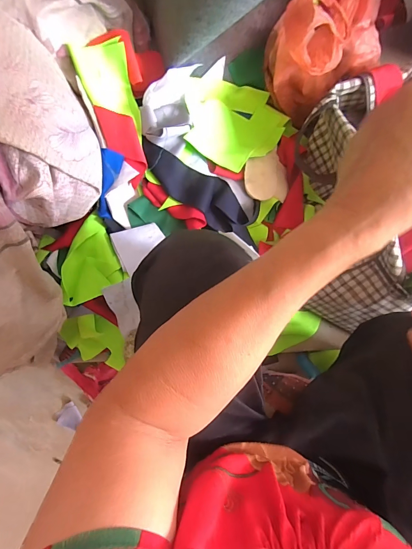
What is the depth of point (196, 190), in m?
0.555
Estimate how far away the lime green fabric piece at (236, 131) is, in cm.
59.0
